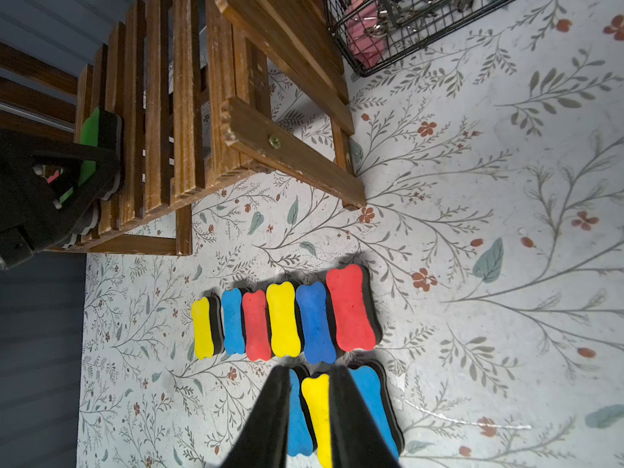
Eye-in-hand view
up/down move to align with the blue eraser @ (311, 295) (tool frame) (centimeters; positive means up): -8.4
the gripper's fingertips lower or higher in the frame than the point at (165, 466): higher
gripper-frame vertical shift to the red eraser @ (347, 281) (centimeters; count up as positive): -6.2
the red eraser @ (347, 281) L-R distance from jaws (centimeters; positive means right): 3.3
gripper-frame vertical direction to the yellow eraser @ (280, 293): down
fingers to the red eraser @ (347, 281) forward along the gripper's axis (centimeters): 13.7
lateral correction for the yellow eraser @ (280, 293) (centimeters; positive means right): -3.5
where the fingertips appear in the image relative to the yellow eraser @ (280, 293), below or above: below
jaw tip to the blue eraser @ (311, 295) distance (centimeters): 16.8
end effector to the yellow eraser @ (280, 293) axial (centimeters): 16.4
